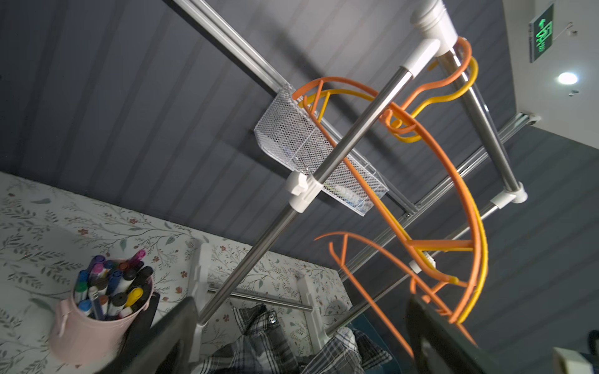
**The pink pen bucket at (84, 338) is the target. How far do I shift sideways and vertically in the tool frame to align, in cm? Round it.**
left: 29 and down: 21

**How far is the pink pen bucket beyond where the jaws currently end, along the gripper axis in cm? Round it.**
10

